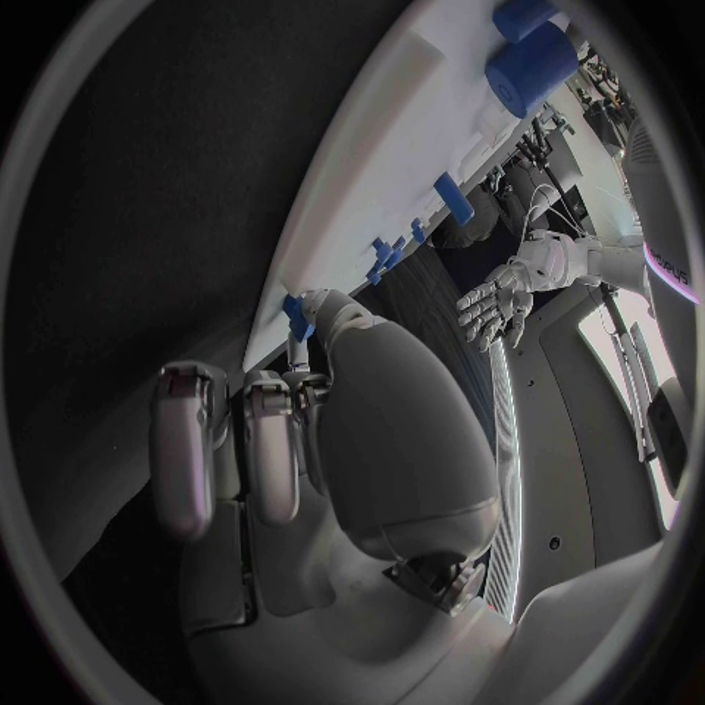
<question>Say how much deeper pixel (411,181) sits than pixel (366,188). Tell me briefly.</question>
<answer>That's about 2.8 centimetres.</answer>
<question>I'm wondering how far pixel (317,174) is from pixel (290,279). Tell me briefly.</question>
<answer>Somewhere around 4.6 centimetres.</answer>
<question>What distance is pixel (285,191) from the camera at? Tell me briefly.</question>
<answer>Around 6.9 centimetres.</answer>
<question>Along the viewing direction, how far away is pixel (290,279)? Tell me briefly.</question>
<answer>Its depth is about 9.9 centimetres.</answer>
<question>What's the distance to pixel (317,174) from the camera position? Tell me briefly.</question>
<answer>Pixel (317,174) sits about 6.6 centimetres away.</answer>
